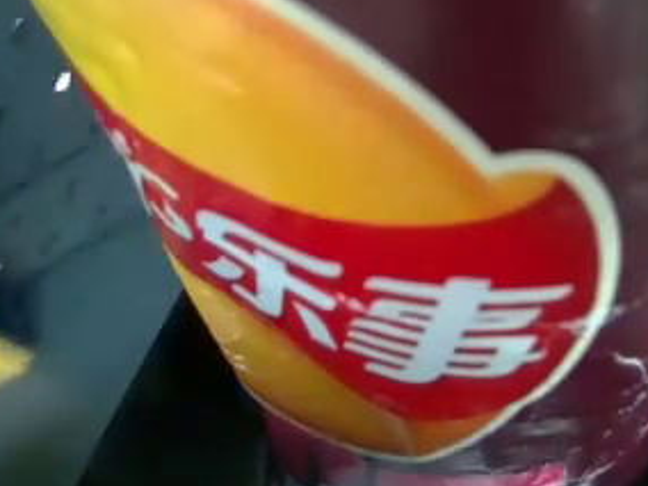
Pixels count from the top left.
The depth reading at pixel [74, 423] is 0.281 m.
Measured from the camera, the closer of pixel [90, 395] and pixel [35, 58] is pixel [35, 58].
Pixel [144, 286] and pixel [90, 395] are 0.044 m apart.
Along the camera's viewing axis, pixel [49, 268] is 0.300 m out.
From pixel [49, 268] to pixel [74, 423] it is 0.061 m.
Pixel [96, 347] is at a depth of 0.286 m.
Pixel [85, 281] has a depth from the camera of 0.297 m.
